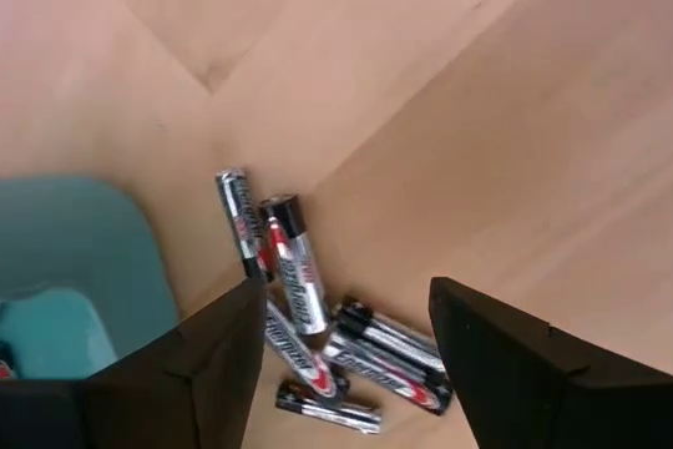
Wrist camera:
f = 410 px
Q: Answer down or up: on screen, which way is the silvery-grey battery at (279, 207) from the silvery battery at (357, 417)?
A: up
Q: Without moving the silvery-grey battery at (279, 207), would the gripper need to be moved left to get in line with it?
A: Yep.
